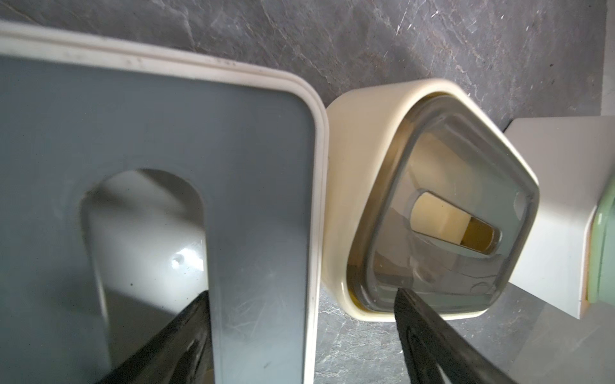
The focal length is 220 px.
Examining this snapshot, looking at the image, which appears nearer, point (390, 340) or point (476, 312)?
point (476, 312)

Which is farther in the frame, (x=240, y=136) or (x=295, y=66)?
(x=295, y=66)

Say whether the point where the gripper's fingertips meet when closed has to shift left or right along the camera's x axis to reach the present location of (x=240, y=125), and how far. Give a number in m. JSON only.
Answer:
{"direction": "left", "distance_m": 0.022}

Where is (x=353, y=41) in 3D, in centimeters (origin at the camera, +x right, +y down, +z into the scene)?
(3.2, -9.2, 14.8)

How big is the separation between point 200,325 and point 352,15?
182 mm

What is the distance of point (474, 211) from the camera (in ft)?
0.489

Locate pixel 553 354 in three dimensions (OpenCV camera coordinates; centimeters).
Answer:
(65.5, 42.3, 57.0)

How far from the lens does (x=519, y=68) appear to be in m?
0.254

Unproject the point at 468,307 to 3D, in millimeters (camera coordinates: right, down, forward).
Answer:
(121, 86, 160)

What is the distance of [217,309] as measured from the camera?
0.077 m

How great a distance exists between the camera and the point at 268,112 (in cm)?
7.2

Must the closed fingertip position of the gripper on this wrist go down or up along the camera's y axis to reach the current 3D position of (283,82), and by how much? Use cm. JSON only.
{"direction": "up", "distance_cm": 8.3}

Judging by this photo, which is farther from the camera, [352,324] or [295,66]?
[352,324]

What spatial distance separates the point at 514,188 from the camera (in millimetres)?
157

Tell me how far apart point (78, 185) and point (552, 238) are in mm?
341

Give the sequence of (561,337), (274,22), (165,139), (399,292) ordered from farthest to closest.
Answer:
1. (561,337)
2. (274,22)
3. (399,292)
4. (165,139)

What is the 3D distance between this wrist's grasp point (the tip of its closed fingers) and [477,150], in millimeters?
121

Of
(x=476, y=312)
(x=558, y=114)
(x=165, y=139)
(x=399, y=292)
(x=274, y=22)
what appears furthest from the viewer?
(x=558, y=114)

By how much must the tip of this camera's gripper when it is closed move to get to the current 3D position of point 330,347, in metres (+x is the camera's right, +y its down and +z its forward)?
(0.022, 0.096, 0.110)

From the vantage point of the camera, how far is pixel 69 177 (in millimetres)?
63

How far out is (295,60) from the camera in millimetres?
133

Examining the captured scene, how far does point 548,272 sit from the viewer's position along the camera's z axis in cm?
24.8

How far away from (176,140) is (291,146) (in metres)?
0.037

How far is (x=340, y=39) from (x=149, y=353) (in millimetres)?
174

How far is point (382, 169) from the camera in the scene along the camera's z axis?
89mm

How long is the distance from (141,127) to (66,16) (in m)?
0.072

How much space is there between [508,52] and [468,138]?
0.707ft
